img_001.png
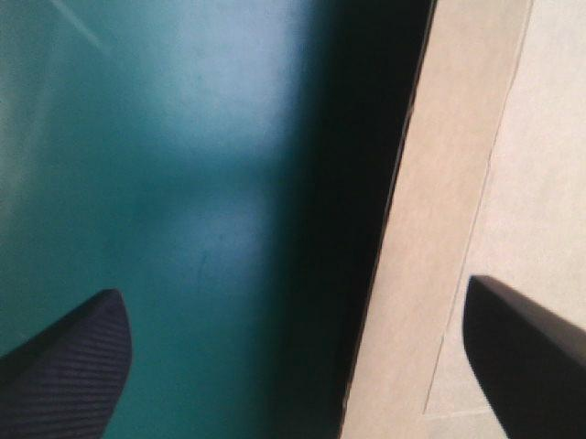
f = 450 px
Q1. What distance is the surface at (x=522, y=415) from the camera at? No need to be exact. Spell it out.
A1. ninety-four millimetres

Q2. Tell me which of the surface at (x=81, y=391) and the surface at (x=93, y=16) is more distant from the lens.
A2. the surface at (x=93, y=16)

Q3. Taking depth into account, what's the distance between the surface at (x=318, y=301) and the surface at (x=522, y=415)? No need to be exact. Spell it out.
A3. one hundred twenty-two millimetres

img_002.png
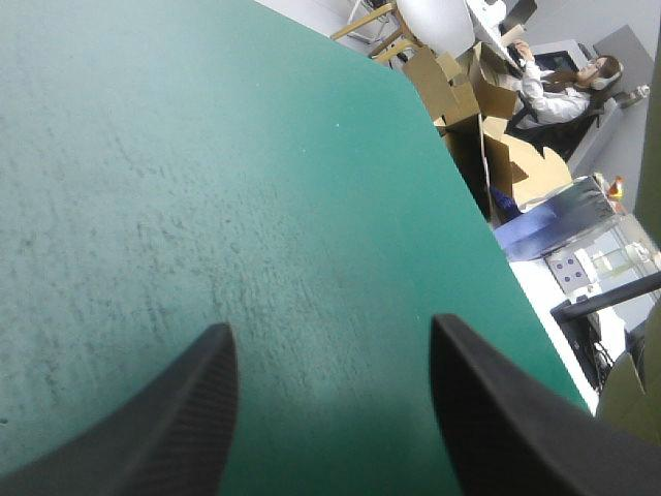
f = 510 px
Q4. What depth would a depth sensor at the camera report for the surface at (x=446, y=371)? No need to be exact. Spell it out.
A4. one hundred nine millimetres

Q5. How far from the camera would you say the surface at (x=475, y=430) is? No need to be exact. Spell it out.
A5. ninety-six millimetres

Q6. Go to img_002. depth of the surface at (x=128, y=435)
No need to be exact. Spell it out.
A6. seventy-four millimetres

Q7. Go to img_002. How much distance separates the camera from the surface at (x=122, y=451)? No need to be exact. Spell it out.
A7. seventy millimetres

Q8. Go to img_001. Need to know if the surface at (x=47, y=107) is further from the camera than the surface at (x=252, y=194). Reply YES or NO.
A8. NO

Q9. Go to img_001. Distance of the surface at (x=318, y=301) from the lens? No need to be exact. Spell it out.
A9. two hundred eleven millimetres

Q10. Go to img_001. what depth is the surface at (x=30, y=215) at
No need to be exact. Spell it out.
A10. one hundred sixty-two millimetres

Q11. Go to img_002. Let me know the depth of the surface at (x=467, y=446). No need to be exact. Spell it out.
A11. ninety-six millimetres

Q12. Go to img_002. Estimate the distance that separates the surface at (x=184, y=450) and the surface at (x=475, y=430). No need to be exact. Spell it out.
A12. fifty-two millimetres

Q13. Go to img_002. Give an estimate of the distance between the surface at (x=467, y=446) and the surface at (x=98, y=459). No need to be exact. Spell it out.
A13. sixty-three millimetres

